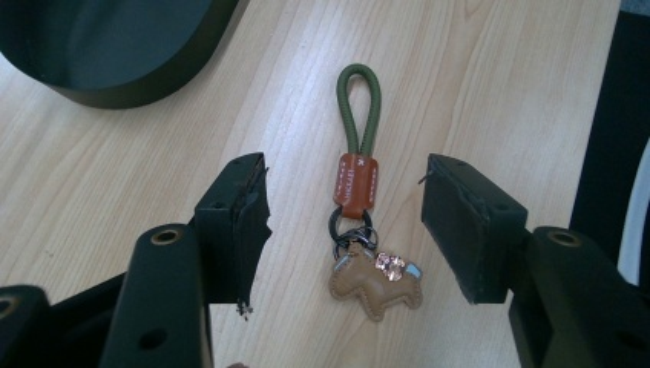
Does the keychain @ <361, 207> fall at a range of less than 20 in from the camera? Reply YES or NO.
YES

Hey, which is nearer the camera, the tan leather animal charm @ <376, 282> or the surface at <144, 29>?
The tan leather animal charm @ <376, 282>

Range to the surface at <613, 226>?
About 9.5 in

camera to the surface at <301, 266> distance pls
About 8.3 in

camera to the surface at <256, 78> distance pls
About 9.4 in

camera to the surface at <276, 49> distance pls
About 9.5 in

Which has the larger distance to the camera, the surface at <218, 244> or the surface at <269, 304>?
The surface at <269, 304>

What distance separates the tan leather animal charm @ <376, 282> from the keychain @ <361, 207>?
About 1.8 in

